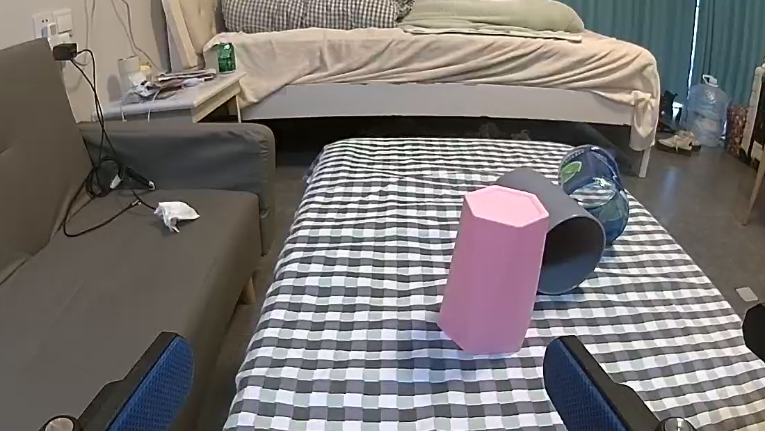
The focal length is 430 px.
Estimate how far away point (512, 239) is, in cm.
22.8
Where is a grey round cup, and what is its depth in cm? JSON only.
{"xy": [574, 239], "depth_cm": 32.1}
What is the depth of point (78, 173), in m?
0.893
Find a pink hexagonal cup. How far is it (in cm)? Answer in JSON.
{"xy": [485, 312], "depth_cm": 25.0}
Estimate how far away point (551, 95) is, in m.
1.585
